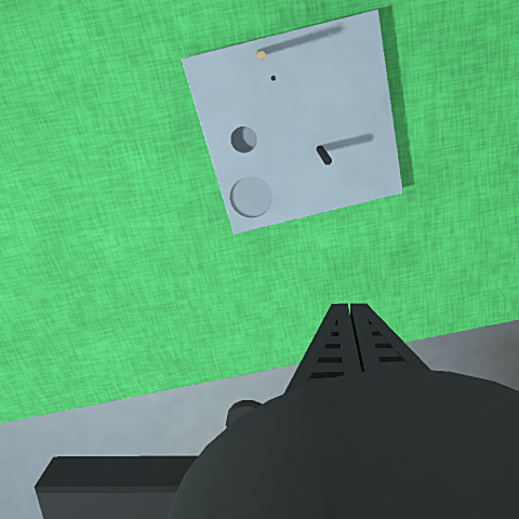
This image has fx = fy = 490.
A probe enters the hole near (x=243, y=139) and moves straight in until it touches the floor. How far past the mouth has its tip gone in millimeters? 12 mm
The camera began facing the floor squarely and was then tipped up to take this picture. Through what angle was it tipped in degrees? 24°
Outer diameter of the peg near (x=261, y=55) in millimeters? 6 mm
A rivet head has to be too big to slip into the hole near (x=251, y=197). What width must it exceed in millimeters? 39 mm
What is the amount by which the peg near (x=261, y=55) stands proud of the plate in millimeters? 69 mm
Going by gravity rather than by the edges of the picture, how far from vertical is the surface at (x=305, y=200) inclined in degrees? 90°
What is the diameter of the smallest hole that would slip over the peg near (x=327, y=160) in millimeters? 7 mm
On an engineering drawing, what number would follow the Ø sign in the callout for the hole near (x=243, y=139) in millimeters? 23 mm
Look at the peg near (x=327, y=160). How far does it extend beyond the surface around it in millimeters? 46 mm
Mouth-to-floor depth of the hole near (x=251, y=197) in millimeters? 3 mm
